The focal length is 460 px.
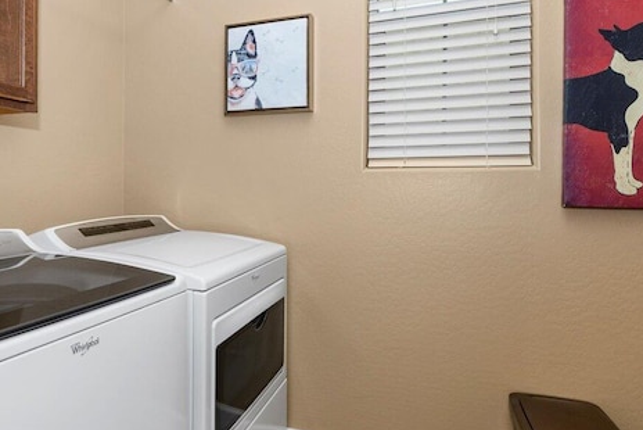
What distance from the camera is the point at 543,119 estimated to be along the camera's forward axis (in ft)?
5.57

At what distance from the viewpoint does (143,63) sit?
2.13 meters

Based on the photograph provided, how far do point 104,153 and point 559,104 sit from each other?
74.7 inches

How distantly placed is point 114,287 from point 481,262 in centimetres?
131

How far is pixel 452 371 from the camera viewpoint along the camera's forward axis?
183 centimetres

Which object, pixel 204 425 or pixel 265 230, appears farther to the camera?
pixel 265 230

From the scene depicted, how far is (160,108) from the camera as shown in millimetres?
2111

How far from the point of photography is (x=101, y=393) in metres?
0.91

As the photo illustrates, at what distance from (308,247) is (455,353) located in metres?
0.69

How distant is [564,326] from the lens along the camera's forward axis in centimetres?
172

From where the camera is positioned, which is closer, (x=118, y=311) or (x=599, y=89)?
(x=118, y=311)

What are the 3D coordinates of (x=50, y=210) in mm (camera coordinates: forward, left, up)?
(1773, 1112, 19)

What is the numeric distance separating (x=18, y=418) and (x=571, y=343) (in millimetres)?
1696

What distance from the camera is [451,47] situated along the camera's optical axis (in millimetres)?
1780

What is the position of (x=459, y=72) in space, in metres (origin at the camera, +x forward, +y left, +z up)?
(1.78, -0.52, 0.54)

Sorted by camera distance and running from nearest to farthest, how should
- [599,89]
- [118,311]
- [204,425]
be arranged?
1. [118,311]
2. [204,425]
3. [599,89]

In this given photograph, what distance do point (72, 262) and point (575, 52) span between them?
1.78 m

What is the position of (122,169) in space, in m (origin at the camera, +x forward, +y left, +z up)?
(2.20, 1.00, 0.23)

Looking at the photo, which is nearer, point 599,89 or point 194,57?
point 599,89

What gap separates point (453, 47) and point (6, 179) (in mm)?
1754

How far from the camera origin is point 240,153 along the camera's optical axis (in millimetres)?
1997

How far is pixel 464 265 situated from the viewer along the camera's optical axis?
5.89ft

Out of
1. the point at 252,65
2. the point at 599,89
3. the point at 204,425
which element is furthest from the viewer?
the point at 252,65
